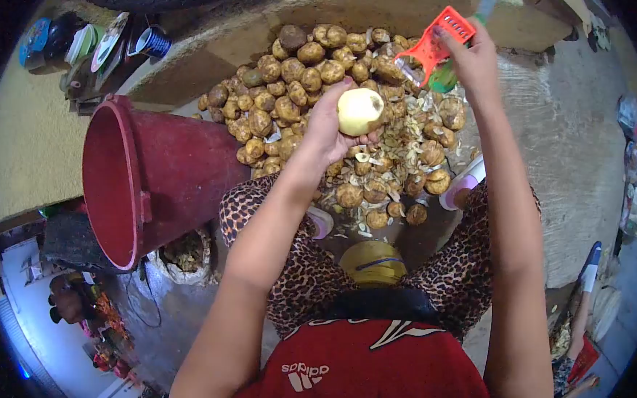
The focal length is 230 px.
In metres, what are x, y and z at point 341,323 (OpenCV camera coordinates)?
(0.029, 0.162, 0.260)

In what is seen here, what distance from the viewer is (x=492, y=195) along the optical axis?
8.54 inches

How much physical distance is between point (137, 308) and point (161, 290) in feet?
1.92

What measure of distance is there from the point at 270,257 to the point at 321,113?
0.20 metres

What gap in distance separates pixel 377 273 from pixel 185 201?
506 millimetres

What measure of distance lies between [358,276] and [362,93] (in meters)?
0.40

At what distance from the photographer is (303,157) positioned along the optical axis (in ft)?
0.90

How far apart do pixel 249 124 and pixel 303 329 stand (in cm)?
58.7

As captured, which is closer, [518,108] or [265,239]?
[265,239]

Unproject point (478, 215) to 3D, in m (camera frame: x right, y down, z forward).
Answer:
(0.262, 0.028, 0.300)

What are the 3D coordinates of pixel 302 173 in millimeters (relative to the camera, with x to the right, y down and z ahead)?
(-20, -32, 278)

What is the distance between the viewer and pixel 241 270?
0.913 feet

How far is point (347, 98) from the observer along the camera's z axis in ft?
0.84

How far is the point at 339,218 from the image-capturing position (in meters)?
0.78

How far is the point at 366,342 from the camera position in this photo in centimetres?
21.8

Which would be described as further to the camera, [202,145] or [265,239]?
[202,145]

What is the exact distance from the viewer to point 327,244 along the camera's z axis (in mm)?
812

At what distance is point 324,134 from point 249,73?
19.46 inches

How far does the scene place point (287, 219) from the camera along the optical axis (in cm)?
29.5

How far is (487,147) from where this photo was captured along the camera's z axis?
203 mm
